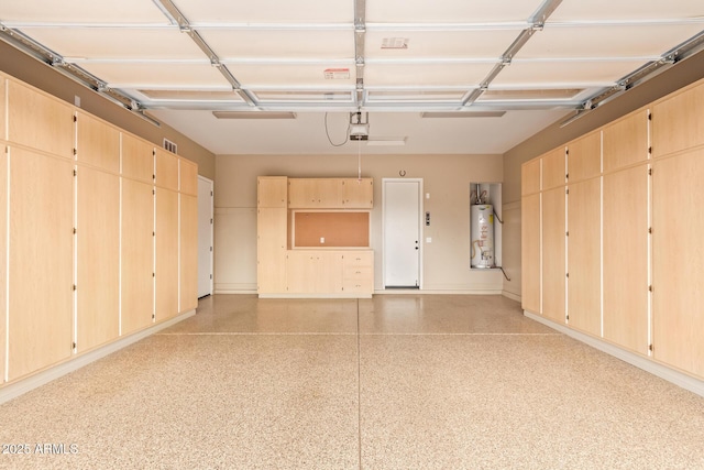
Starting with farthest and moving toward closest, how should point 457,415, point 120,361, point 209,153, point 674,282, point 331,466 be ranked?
point 209,153
point 120,361
point 674,282
point 457,415
point 331,466

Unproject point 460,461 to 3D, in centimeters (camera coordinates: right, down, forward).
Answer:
(58, 122, 181)

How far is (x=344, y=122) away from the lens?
5184mm

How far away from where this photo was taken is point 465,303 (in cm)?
610

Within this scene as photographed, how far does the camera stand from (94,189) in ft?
10.5

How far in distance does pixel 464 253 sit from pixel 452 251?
0.25 m

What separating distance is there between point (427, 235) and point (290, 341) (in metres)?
4.18

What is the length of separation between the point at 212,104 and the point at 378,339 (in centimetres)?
341

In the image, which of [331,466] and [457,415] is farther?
[457,415]

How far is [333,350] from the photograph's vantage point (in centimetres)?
355

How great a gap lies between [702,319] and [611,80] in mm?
2342

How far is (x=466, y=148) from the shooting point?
666cm

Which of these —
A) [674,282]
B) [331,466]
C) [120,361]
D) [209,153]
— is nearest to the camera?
[331,466]

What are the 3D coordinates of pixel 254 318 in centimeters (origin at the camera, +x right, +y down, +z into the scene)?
(-144, 124, 497)

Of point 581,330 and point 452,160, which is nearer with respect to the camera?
point 581,330

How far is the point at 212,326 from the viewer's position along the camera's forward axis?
4543mm

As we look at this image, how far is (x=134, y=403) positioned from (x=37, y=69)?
3.02m

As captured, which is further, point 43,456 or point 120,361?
point 120,361

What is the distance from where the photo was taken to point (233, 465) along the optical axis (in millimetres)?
1786

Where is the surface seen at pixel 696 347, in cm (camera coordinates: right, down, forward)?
(261, 85, 255)

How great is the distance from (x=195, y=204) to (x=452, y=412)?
4499 mm

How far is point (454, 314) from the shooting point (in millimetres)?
5246

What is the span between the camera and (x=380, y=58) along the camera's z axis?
2.91 meters
